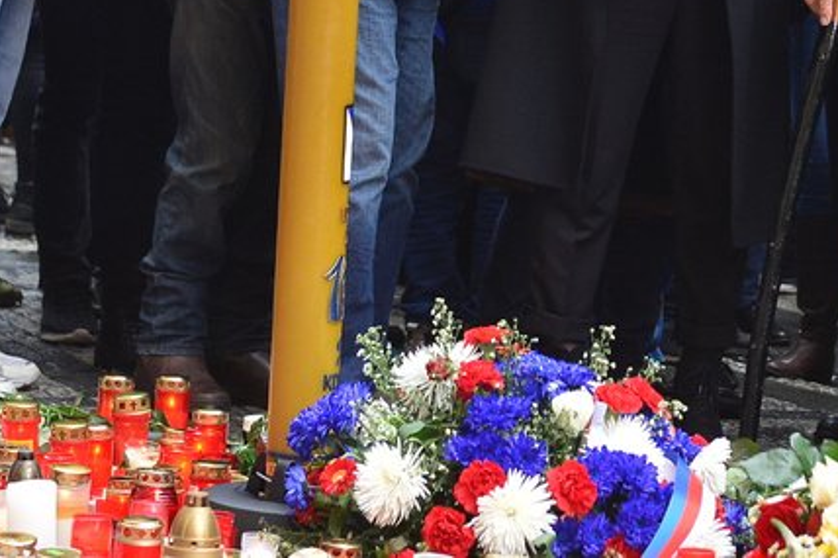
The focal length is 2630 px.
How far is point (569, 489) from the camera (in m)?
3.715
